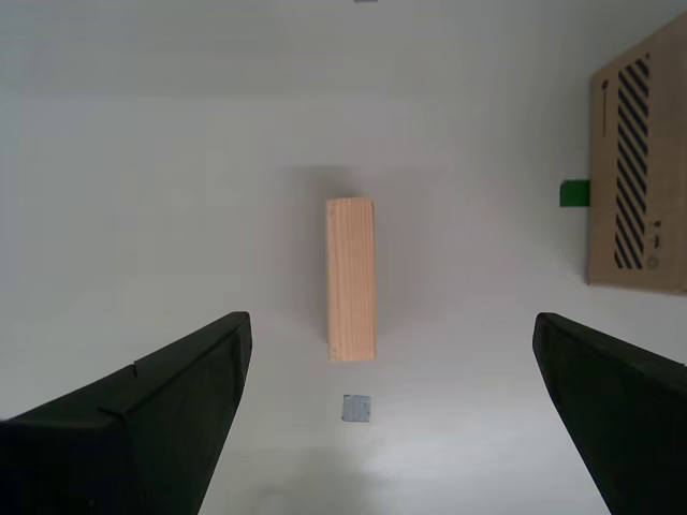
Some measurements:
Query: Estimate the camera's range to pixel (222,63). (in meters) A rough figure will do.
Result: 0.37 meters
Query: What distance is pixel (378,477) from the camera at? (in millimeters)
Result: 382 millimeters
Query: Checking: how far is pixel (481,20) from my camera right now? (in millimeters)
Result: 379 millimeters
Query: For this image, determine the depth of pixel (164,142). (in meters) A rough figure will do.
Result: 0.37 meters
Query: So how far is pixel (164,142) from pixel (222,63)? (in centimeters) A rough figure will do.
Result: 9 centimeters
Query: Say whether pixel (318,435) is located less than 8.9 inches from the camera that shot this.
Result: No
